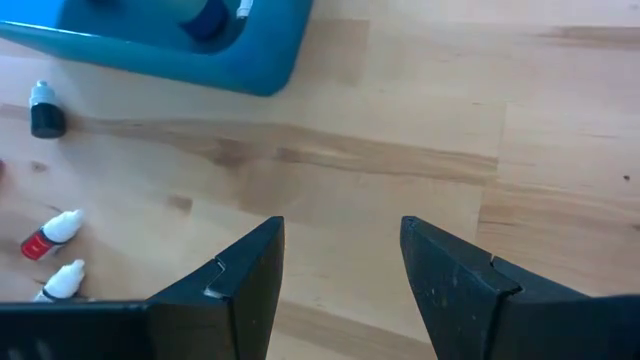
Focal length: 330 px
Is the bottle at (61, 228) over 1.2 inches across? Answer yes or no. No.
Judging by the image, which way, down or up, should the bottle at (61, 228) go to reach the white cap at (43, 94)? up
